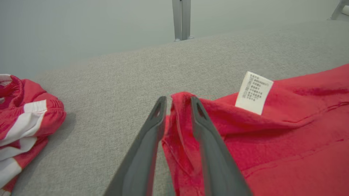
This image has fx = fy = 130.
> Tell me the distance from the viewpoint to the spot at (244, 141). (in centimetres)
Maybe 13.6 cm.
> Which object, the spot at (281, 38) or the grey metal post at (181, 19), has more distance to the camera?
That's the grey metal post at (181, 19).
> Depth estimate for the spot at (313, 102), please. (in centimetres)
I'd estimate 16.2 cm.
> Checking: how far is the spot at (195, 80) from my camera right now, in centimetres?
Maybe 21.1 cm.
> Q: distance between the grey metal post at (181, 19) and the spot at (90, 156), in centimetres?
Just about 60.0 cm.
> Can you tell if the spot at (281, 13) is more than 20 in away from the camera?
Yes.
